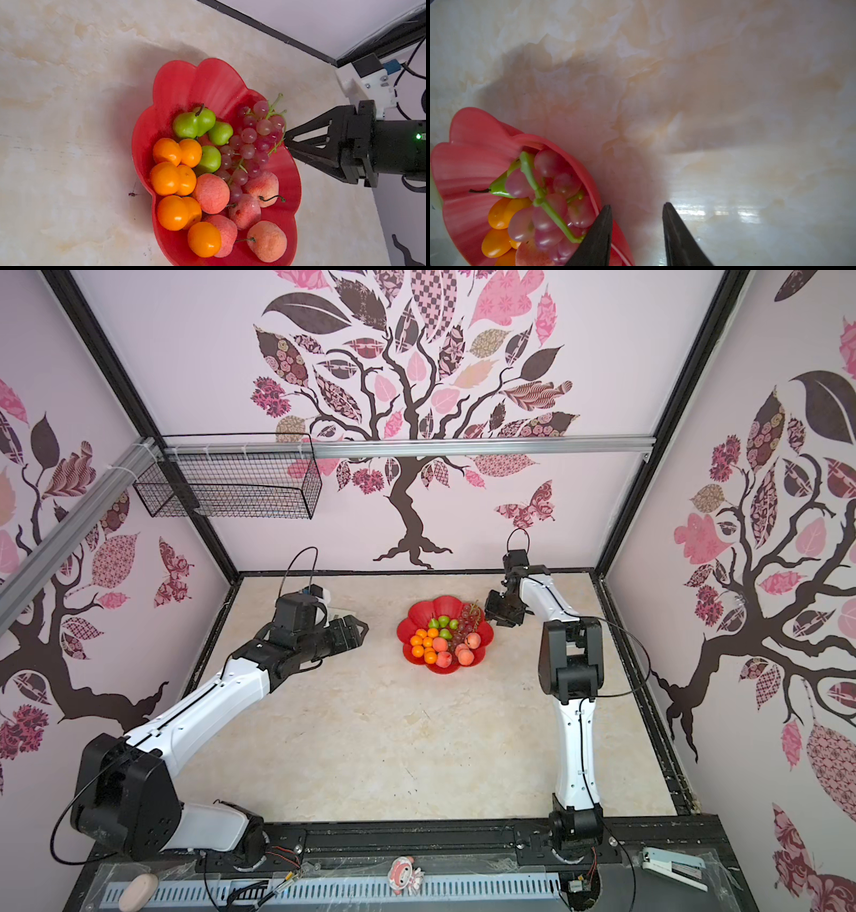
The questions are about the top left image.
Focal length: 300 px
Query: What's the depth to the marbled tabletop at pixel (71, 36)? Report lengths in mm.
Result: It's roughly 305 mm from the lens.
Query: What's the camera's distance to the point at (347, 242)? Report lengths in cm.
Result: Somewhere near 58.2 cm.
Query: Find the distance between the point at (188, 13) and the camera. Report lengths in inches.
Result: Its depth is about 18.2 in.
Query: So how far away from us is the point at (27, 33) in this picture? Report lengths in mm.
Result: 269 mm from the camera.
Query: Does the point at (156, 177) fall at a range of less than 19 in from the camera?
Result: Yes
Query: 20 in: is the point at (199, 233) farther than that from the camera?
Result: No
